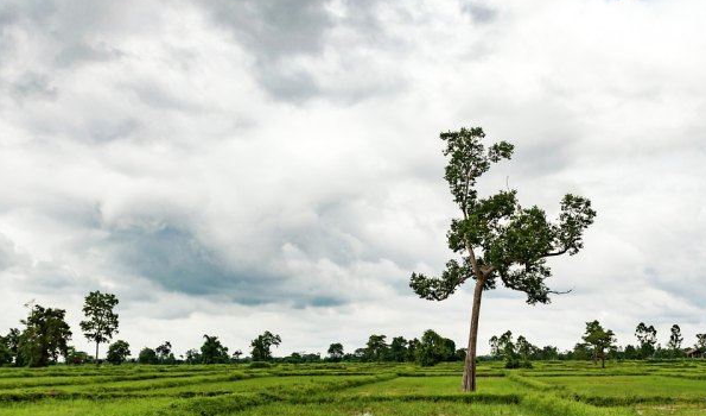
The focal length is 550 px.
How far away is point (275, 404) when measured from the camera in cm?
2834

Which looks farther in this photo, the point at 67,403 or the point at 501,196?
the point at 501,196

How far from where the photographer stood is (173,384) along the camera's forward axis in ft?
134

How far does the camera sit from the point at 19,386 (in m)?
36.5

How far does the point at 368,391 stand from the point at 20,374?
3269 cm

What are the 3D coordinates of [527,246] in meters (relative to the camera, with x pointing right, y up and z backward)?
(10.66, -2.37, -32.86)

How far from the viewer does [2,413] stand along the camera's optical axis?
75.3ft

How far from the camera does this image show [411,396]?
2988cm

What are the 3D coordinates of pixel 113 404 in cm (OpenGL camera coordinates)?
(-1165, -960, -2690)

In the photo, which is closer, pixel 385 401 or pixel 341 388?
pixel 385 401

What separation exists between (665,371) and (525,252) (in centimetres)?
3616

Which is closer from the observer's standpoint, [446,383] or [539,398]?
[539,398]

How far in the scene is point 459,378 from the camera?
50416 mm

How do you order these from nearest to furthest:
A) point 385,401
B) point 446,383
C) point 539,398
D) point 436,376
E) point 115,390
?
1. point 539,398
2. point 385,401
3. point 115,390
4. point 446,383
5. point 436,376

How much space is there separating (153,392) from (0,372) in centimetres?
2724

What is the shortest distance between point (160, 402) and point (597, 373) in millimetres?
43915

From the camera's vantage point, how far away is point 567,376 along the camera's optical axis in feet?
166

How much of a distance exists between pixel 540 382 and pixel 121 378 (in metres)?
34.2

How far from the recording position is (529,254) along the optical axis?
33.4 metres

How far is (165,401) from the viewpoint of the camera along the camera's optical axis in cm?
2677

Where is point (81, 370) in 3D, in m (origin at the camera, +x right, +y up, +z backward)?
(-29.67, -17.80, -60.71)

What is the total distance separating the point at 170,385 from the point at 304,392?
12656mm

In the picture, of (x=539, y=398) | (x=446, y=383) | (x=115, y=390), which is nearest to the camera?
(x=539, y=398)
